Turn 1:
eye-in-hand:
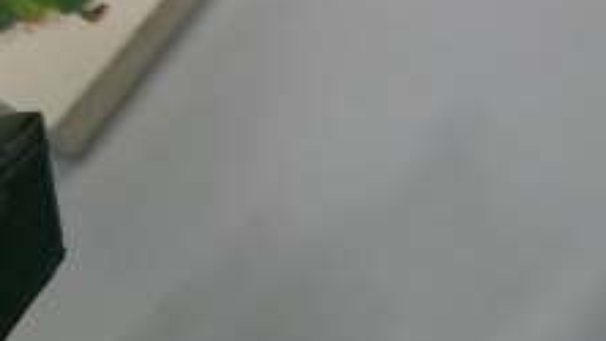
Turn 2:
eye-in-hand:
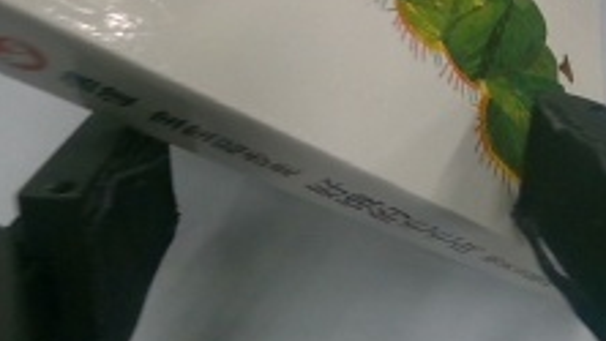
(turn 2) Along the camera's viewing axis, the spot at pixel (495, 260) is ten centimetres out.
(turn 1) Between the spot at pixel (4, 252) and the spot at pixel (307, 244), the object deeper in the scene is the spot at pixel (307, 244).
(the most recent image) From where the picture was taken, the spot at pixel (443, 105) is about nine centimetres away.
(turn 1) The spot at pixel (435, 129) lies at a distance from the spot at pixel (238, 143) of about five centimetres.
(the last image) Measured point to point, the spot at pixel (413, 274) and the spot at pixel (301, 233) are three centimetres apart.
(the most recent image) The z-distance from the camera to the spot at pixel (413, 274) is thirteen centimetres.
